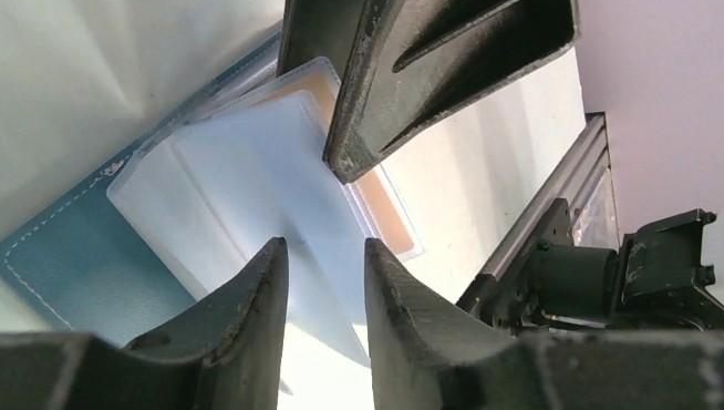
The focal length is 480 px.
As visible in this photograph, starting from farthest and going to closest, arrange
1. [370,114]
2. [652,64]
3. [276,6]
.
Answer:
1. [652,64]
2. [276,6]
3. [370,114]

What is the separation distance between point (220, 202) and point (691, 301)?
0.328 metres

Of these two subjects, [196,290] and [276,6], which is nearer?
[196,290]

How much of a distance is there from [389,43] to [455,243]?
23.7cm

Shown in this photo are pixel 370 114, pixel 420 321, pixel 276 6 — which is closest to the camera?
pixel 420 321

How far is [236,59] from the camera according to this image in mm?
196

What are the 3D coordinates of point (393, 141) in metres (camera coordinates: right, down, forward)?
(0.009, -0.020, 0.147)

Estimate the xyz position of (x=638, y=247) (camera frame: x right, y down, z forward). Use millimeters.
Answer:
(212, 32, 380)

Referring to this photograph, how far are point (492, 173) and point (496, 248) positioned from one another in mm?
66

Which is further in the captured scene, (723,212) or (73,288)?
(723,212)

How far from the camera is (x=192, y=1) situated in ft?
0.589

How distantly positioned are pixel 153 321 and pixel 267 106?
91mm

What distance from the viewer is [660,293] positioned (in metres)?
0.341

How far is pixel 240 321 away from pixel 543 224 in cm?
41.9

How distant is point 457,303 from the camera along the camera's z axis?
14.25 inches

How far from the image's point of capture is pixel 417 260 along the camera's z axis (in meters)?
0.307

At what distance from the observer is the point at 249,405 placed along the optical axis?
3.03 inches

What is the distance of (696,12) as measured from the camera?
1.773 ft

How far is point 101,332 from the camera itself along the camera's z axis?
0.152 metres

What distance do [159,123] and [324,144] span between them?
7.0 cm

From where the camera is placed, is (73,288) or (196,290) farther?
(196,290)

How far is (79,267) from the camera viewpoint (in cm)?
14.6

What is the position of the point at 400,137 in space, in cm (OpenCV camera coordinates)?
(1.1, -2.1, 14.7)
